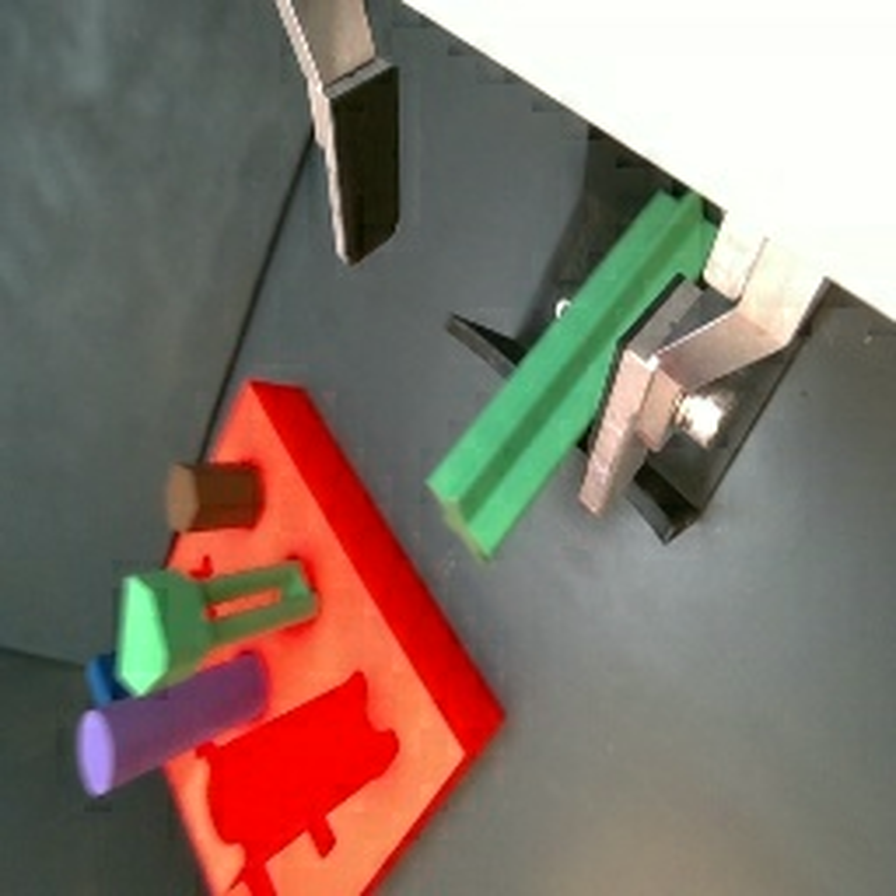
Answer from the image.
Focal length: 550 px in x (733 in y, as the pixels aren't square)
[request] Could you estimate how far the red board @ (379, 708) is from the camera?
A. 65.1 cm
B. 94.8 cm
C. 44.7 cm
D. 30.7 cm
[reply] D
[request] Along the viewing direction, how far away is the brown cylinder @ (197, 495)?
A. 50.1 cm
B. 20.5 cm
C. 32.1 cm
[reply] C
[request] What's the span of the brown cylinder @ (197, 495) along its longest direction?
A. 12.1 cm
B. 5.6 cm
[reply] B
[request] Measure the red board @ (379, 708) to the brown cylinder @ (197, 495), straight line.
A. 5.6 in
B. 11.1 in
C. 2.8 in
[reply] A
